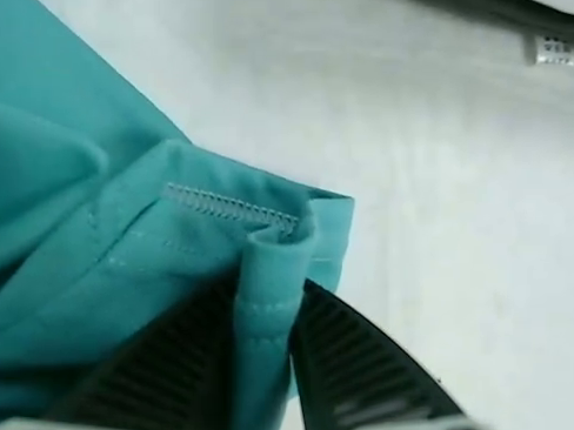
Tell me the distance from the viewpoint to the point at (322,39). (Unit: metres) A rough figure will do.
0.16
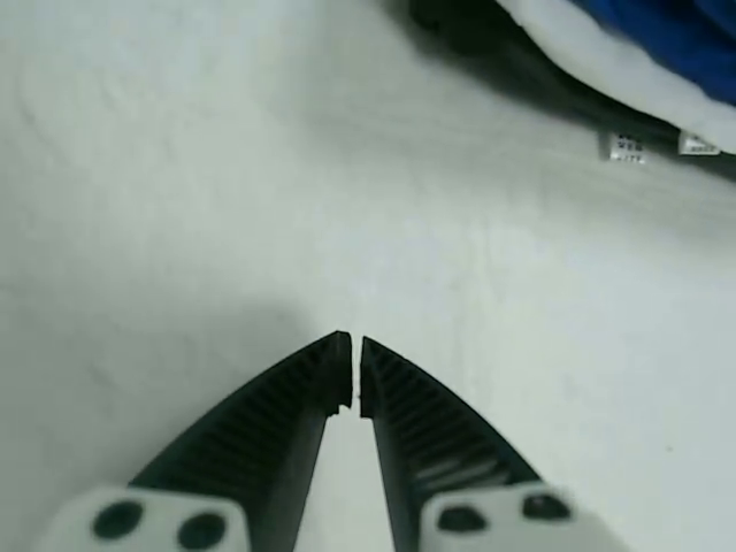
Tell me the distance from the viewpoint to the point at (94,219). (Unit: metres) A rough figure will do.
0.13
